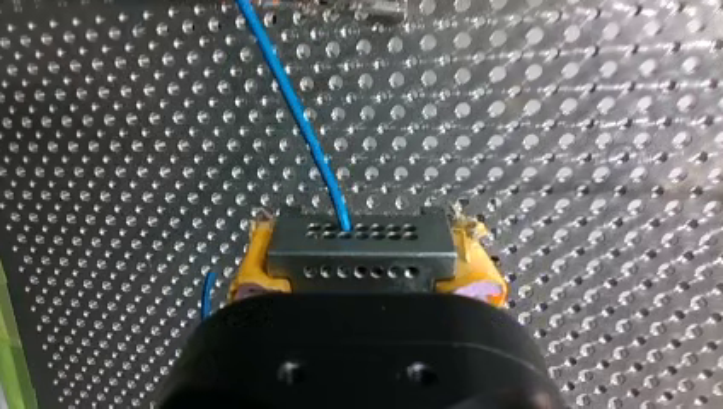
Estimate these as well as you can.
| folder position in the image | not found |
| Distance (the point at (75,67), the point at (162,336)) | 224 mm |
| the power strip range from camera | no power strip visible |
